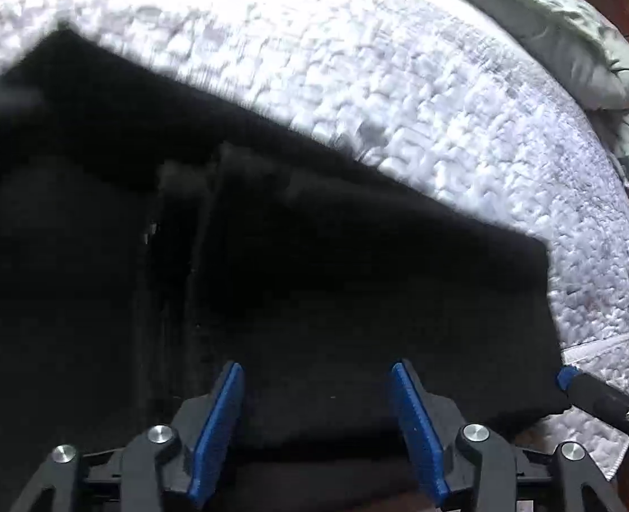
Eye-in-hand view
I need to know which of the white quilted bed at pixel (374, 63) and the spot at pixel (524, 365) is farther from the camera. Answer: The white quilted bed at pixel (374, 63).
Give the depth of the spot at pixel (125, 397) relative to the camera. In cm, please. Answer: 10.3 cm.
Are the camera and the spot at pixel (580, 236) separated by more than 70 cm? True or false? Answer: False.
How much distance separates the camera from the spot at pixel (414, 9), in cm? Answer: 41.7 cm.
